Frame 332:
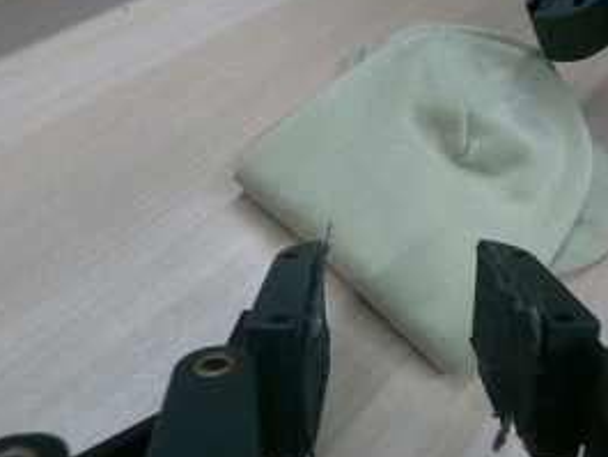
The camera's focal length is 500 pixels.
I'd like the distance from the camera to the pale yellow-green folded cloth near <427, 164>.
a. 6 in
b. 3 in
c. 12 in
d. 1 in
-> a
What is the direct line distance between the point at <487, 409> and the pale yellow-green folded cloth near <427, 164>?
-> 3 in
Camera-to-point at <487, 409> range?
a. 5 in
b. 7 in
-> a
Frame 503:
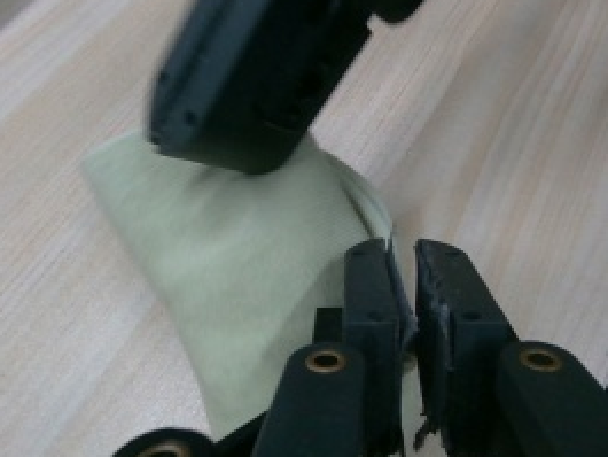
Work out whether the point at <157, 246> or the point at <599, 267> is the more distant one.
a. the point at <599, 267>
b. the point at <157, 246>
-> a
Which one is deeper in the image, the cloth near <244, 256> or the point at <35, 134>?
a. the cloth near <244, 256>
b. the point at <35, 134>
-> b
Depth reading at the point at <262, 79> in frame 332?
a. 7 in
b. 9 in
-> a
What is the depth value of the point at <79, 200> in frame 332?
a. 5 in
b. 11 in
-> a
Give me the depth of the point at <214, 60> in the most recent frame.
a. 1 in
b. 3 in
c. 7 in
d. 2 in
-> b
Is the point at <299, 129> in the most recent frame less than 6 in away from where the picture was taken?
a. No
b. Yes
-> b
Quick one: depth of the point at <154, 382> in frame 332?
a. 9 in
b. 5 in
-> b
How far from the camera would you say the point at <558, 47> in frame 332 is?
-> 5 in
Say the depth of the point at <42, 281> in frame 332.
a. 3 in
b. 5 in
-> b
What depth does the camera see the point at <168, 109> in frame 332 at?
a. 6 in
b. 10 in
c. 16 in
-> a
